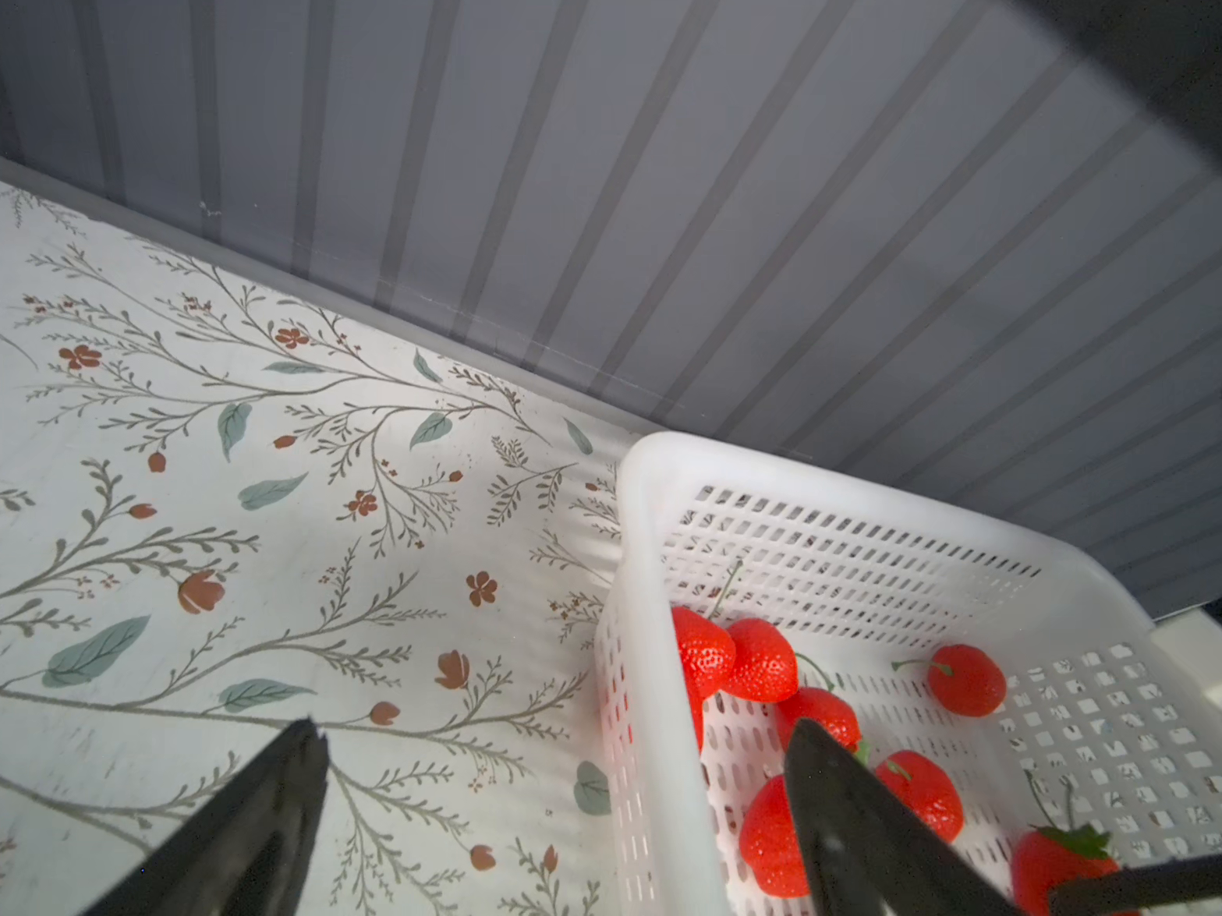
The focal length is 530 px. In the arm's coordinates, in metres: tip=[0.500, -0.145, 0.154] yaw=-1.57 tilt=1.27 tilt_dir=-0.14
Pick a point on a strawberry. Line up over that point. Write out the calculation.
Strawberry: at (766, 680)
Spot straight below the gripper: (398, 864)
Error right in the picture ~ 0.156 m
Error up in the picture ~ 0.071 m
Picture right, in the arm's axes = (cos(yaw), sin(yaw)) = (cos(-1.57), sin(-1.57)) = (0.001, -1.000)
Picture up, in the arm's axes = (-sin(yaw), cos(yaw)) = (1.000, 0.001)
Move = error right * picture right + error up * picture up = 0.156 * (0.001, -1.000) + 0.071 * (1.000, 0.001) = (0.071, -0.156) m
Goal = tip + move = (0.500, -0.145) + (0.071, -0.156) = (0.571, -0.301) m
Length of the move = sqrt(0.071**2 + (-0.156)**2) = 0.171 m
Already lined up (within 0.02 m)? 0.171 >= 0.02, so no
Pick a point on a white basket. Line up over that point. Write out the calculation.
White basket: at (876, 573)
Spot straight below the gripper: (398, 864)
Error right in the picture ~ 0.219 m
Error up in the picture ~ 0.121 m
Picture right, in the arm's axes = (cos(yaw), sin(yaw)) = (cos(-1.57), sin(-1.57)) = (0.001, -1.000)
Picture up, in the arm's axes = (-sin(yaw), cos(yaw)) = (1.000, 0.001)
Move = error right * picture right + error up * picture up = 0.219 * (0.001, -1.000) + 0.121 * (1.000, 0.001) = (0.121, -0.219) m
Goal = tip + move = (0.500, -0.145) + (0.121, -0.219) = (0.621, -0.364) m
Length of the move = sqrt(0.121**2 + (-0.219)**2) = 0.250 m
Already lined up (within 0.02 m)? 0.250 >= 0.02, so no
